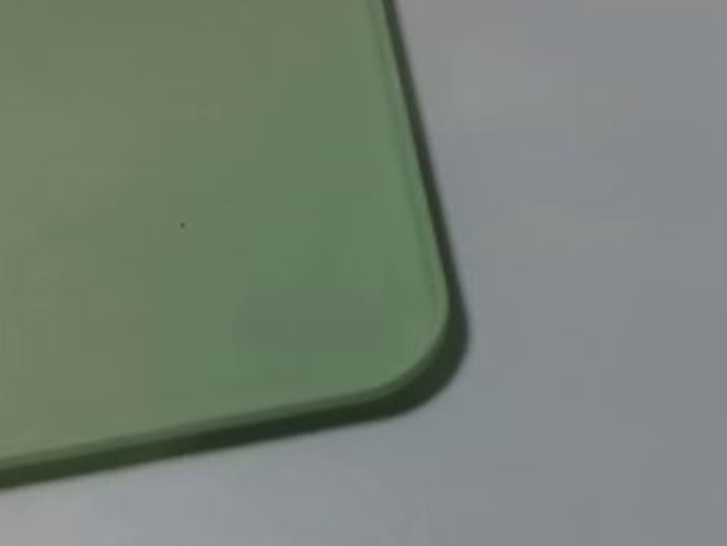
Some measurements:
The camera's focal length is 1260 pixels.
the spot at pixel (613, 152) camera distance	18 in
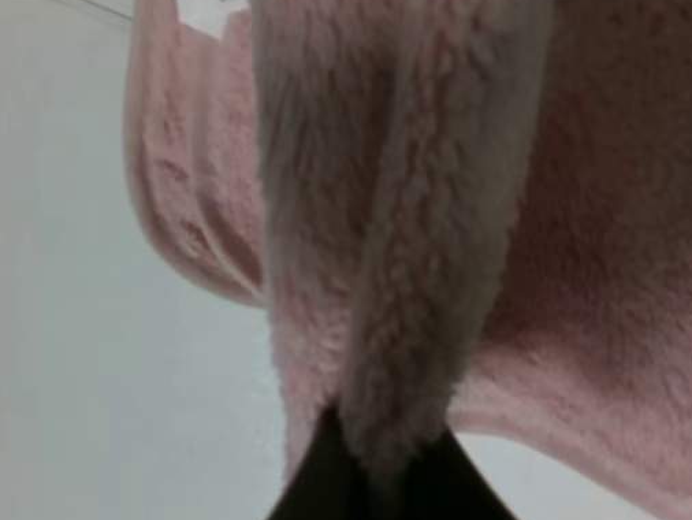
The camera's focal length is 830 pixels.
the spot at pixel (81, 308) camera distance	9 in
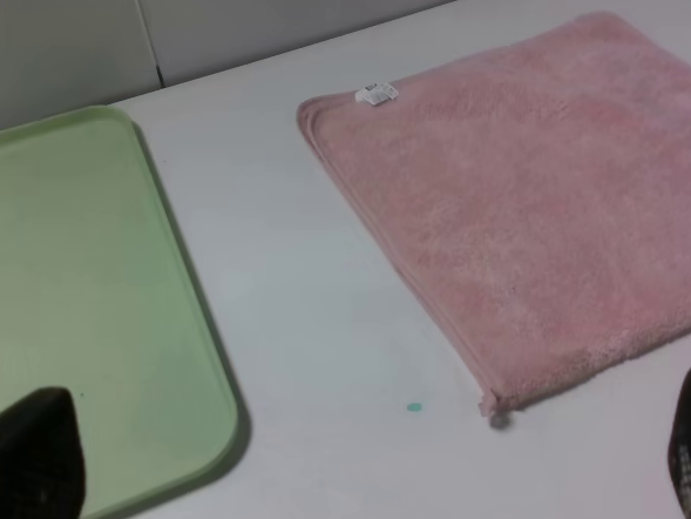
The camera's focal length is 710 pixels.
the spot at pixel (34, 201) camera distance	22 in
